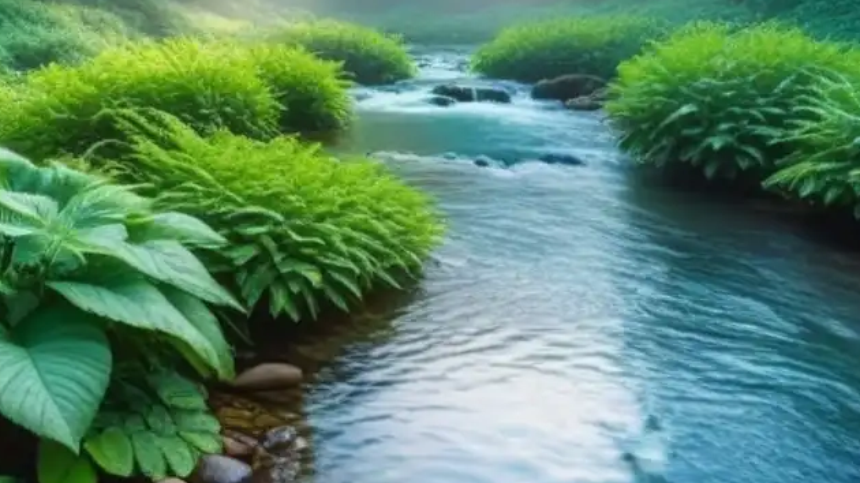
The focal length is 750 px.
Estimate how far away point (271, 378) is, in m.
3.49
